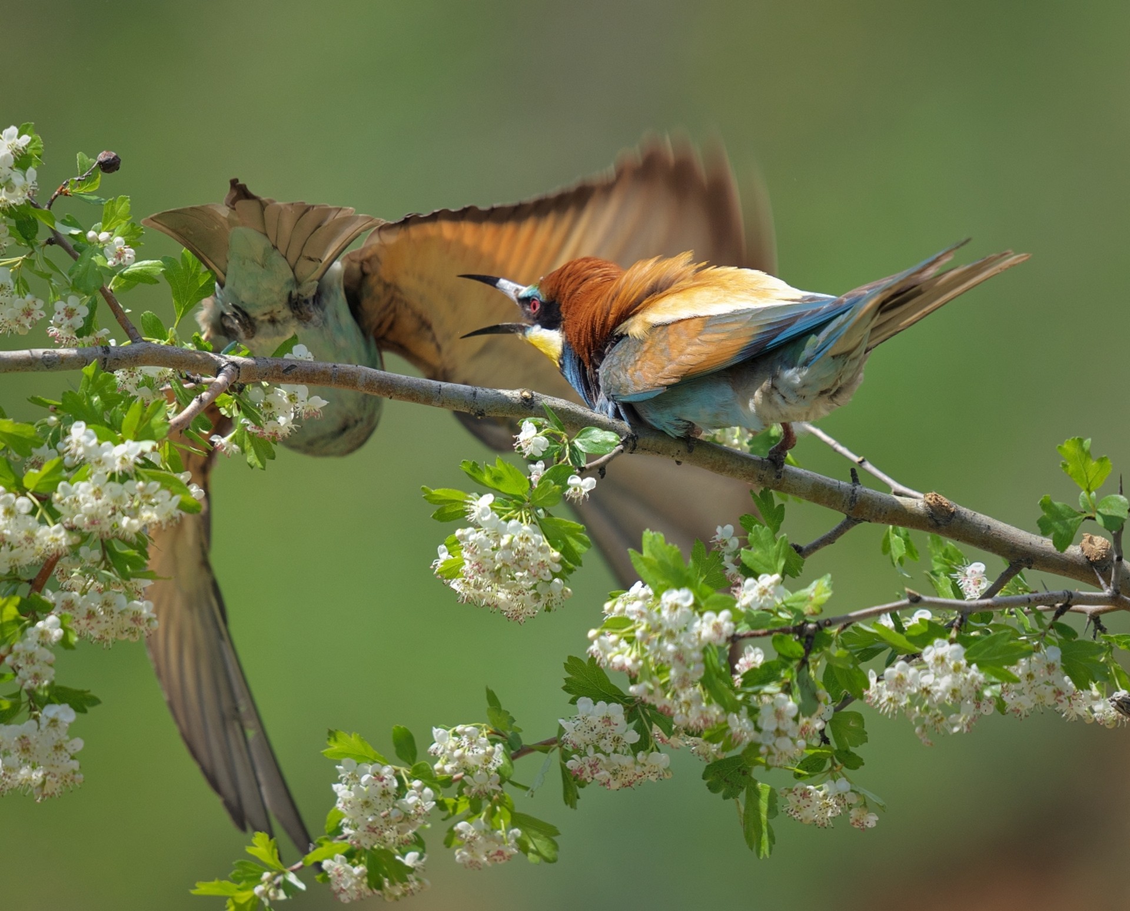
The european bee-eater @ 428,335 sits 65.7cm from the camera.
